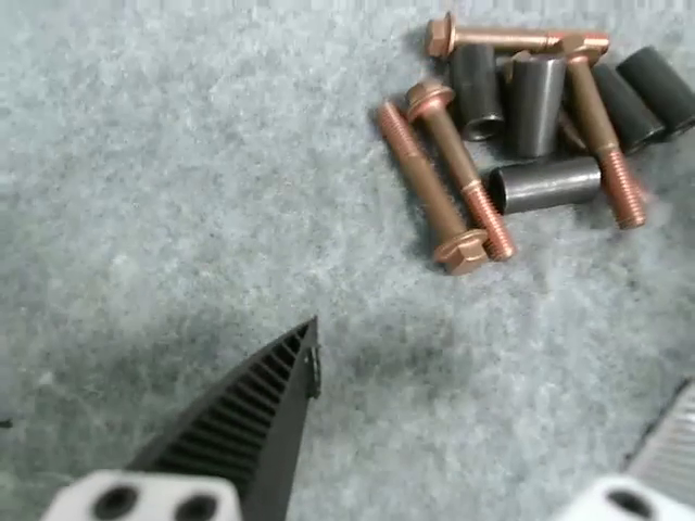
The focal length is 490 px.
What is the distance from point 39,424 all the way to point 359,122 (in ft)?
0.52

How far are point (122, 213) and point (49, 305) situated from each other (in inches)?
1.65

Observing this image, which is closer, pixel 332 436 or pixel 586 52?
pixel 332 436

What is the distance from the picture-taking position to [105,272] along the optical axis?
18.1 centimetres

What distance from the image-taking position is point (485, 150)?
0.622ft

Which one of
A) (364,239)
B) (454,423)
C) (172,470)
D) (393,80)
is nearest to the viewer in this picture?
(172,470)

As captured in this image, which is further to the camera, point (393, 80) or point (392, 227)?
point (393, 80)

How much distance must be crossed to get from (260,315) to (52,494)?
0.285 feet

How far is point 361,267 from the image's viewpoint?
6.94 inches

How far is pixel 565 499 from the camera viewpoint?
0.494 ft

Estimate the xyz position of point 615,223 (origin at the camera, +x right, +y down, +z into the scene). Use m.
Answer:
(0.097, -0.013, 0.178)

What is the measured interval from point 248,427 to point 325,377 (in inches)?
2.86

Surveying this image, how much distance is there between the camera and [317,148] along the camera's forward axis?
0.635ft

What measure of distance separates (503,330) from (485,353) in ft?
0.03

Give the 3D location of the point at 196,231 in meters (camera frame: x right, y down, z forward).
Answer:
(-0.057, -0.011, 0.184)

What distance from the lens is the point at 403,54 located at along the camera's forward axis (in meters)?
0.21

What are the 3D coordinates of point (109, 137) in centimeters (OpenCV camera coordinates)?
(-9.7, -5.0, 20.1)

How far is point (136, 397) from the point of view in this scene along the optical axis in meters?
0.17

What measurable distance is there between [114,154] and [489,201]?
0.484 ft

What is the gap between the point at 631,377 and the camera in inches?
6.34

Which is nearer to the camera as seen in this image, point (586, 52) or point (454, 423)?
point (454, 423)

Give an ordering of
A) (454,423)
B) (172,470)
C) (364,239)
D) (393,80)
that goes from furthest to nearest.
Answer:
(393,80) → (364,239) → (454,423) → (172,470)

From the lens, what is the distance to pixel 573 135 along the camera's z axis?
0.591ft
